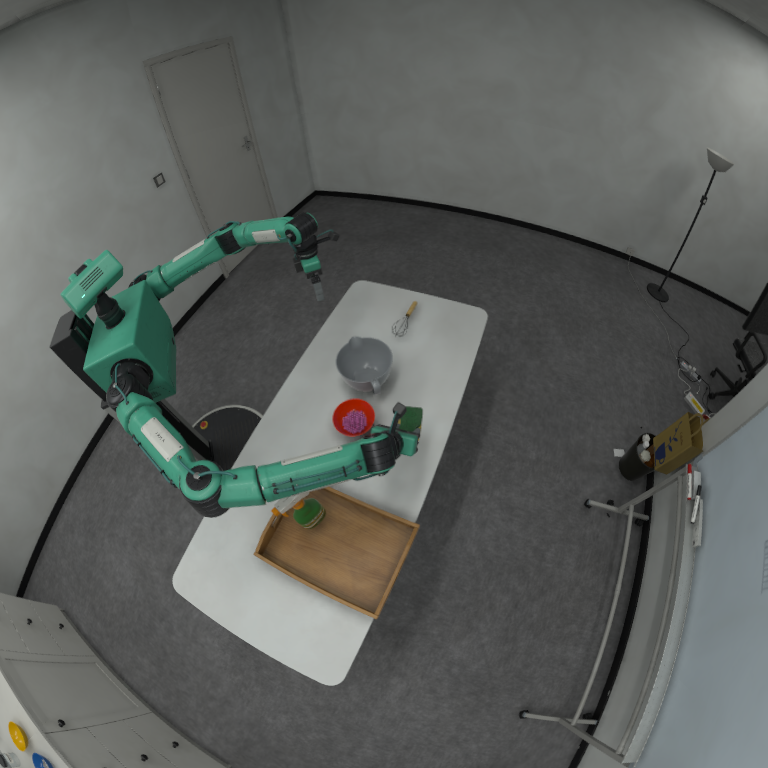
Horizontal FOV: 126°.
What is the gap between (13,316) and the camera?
116.1 cm

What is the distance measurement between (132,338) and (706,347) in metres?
3.71

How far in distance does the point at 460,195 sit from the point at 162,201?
267.0 cm

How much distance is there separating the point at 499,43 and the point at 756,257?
3073 mm

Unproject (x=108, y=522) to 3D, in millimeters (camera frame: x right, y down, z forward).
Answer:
(-1774, 892, 1637)

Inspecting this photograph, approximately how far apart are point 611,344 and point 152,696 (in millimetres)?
3704

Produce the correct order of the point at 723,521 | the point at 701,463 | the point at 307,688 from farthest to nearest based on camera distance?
the point at 307,688 > the point at 701,463 > the point at 723,521

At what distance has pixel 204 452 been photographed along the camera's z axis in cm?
151.5

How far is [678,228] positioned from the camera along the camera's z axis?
2195 mm

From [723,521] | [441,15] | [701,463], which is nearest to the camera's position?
[723,521]

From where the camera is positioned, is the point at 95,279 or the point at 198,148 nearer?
the point at 95,279

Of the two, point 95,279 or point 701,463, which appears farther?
point 701,463

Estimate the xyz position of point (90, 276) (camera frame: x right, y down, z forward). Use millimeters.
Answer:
(-769, -282, 659)

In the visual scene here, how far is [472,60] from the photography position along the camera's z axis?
1.91 metres

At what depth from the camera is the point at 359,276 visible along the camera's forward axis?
8.853ft

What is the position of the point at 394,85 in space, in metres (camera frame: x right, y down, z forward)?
(0.094, -2.666, 2.325)

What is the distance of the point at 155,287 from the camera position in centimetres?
101.9

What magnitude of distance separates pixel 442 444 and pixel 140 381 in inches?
36.12

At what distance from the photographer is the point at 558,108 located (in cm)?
196.5

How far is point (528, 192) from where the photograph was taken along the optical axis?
2.73m

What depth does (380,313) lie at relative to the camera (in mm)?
1386

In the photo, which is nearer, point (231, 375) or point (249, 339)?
point (231, 375)

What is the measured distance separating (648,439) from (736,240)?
2.55 metres
